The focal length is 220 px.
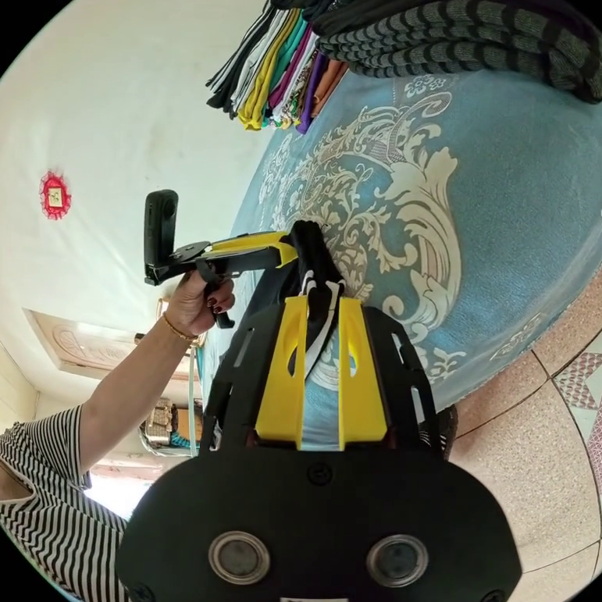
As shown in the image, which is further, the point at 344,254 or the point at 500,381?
the point at 500,381

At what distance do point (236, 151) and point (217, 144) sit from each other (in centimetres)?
10.0

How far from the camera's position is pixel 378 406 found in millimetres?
64

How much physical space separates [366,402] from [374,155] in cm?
27.6

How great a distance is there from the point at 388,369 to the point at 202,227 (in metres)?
1.263

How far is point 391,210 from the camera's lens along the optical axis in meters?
0.195

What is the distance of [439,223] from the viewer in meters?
0.147

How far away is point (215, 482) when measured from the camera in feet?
0.136

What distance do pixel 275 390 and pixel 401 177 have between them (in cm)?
22.1

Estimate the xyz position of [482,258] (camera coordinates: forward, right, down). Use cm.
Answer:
(12.1, 12.8, -3.1)

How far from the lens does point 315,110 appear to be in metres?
0.418

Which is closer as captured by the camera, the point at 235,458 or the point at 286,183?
the point at 235,458

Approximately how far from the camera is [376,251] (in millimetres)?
206

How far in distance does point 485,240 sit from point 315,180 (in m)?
0.316

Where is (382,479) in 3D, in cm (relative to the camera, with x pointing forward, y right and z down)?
(4.0, 1.9, 4.4)

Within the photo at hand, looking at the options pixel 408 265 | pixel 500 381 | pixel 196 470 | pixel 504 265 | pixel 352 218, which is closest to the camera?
pixel 196 470

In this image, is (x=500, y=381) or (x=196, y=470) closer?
(x=196, y=470)

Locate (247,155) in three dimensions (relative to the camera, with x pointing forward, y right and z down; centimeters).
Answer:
(89.7, -26.2, -68.4)

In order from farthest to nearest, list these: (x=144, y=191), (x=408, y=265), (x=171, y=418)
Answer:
(x=171, y=418), (x=144, y=191), (x=408, y=265)

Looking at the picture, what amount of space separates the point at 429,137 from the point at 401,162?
0.040m

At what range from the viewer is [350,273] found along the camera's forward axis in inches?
9.44

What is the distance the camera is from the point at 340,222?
0.900 feet

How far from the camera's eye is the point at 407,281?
0.172 m
